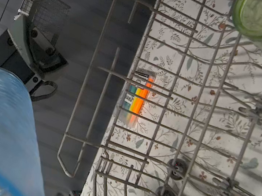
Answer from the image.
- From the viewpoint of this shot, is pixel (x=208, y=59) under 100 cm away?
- yep
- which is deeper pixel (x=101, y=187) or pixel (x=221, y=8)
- pixel (x=101, y=187)
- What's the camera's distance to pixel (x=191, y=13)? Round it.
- 66 cm
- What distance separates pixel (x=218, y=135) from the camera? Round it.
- 49 cm
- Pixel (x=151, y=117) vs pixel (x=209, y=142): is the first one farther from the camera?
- yep
